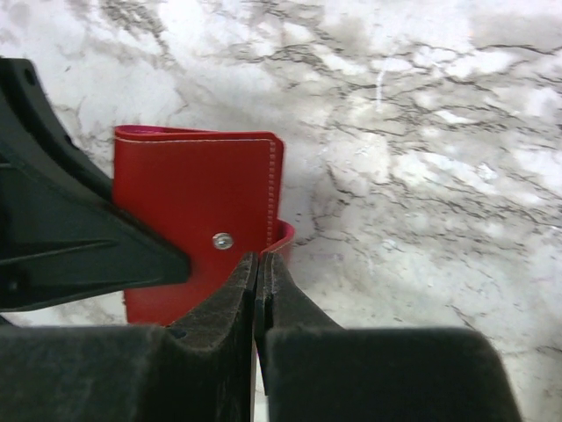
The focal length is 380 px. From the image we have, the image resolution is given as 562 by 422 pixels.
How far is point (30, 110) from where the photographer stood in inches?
6.31

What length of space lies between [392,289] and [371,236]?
35 millimetres

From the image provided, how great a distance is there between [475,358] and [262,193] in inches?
5.55

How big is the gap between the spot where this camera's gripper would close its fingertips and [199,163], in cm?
5.0

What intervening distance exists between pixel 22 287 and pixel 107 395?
168 mm

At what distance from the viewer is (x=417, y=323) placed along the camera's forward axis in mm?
231

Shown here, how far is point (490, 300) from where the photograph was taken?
0.216m

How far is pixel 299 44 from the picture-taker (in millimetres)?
252

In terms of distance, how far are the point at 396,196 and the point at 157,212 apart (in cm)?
14.2

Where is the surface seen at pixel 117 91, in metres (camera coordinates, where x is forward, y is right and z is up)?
(0.307, -0.133, 0.096)

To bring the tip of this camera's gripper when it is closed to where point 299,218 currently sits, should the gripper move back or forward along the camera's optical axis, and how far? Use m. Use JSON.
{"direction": "forward", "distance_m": 0.107}

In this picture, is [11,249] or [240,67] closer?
[11,249]

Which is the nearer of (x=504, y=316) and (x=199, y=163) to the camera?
(x=199, y=163)

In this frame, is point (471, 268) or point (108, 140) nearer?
point (471, 268)

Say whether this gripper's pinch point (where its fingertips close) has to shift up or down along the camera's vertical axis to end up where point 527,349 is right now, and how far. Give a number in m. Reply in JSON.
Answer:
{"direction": "down", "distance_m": 0.058}

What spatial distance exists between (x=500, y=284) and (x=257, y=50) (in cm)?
21.3

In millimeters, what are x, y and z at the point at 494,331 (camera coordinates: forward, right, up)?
(216, 122, -69)

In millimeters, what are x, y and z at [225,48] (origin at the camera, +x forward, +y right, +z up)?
(272, -40, 116)

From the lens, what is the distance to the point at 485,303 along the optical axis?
21.7 centimetres

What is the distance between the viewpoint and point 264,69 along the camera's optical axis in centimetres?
26.2

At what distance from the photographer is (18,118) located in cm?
15.7

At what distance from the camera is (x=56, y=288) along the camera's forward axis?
16.7 cm

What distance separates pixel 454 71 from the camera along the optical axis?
22.0 cm

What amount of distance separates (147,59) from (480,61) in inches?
9.21

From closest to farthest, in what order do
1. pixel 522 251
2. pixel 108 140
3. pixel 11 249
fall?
pixel 11 249 → pixel 522 251 → pixel 108 140

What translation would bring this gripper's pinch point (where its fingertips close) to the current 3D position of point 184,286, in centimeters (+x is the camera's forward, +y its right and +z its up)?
(3.2, -3.9, -1.6)

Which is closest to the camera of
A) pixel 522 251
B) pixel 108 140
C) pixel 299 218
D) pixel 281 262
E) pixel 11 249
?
pixel 281 262
